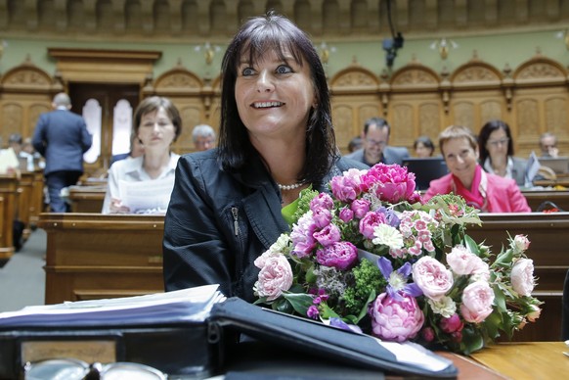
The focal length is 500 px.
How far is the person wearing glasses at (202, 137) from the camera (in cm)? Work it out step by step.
Edge pixels: (203, 124), (203, 150)
Physical span ≈ 28.3 cm
Span in pixels = 150 − 124 = 26 px
Distance = focal length × physical span / span in pixels = 500 × 28.3 / 26 = 544.2 cm
